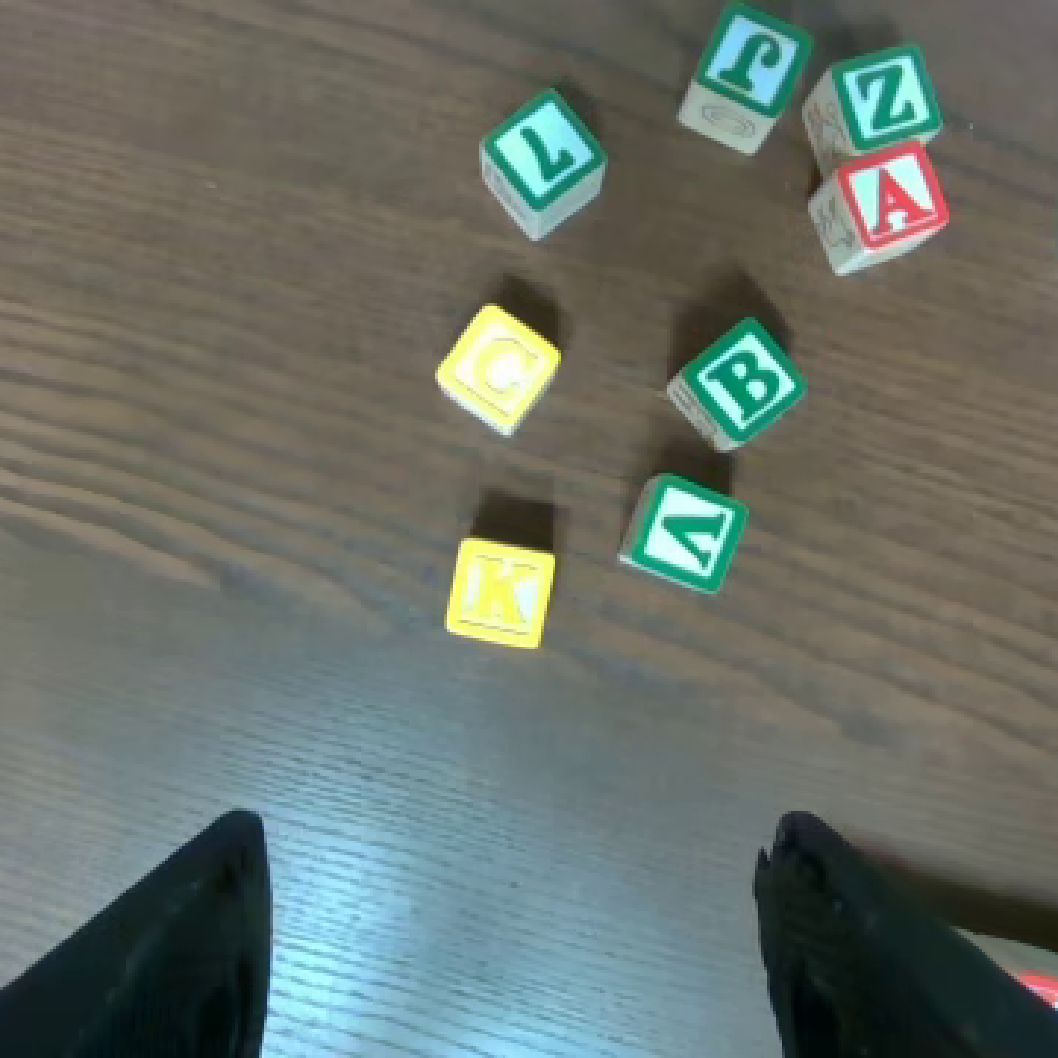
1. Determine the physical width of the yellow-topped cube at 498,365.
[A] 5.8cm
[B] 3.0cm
B
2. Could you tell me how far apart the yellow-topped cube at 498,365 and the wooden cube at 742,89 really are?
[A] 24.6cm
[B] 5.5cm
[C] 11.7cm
C
